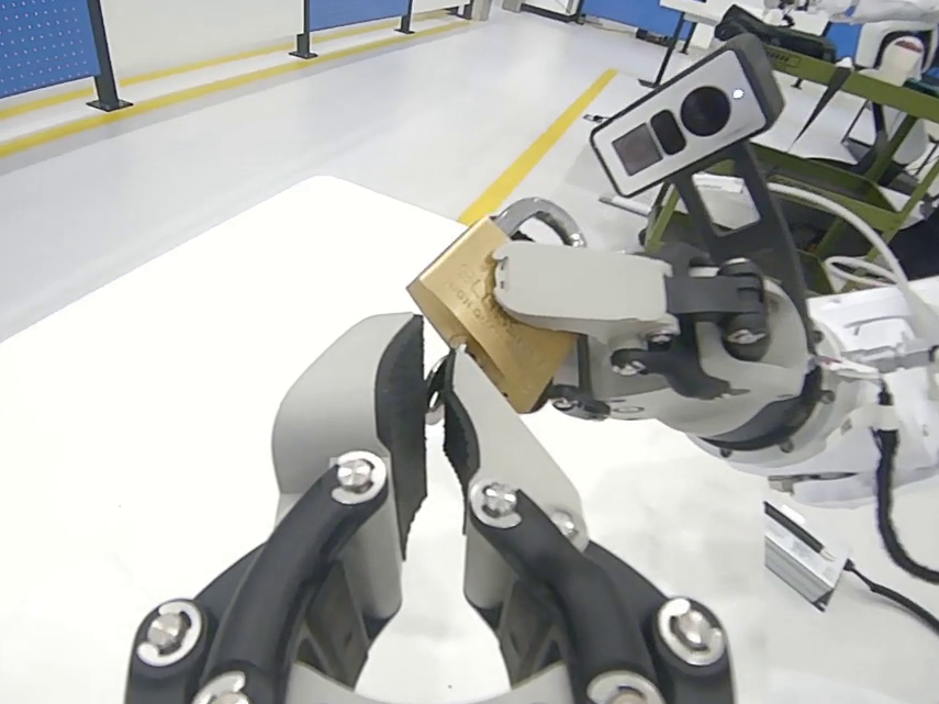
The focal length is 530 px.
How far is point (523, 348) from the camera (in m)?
0.137
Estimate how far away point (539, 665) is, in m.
0.079
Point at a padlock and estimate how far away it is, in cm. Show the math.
Location: (459, 298)
Edges: (443, 253), (555, 371)
Size in the image = √((555 − 443)² + (371 − 253)²) = 163 px
Actual size ≈ 4.3 cm
Depth = focal length × actual size / size in the image = 530 × 4.3 / 163 = 14.0 cm
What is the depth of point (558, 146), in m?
2.911
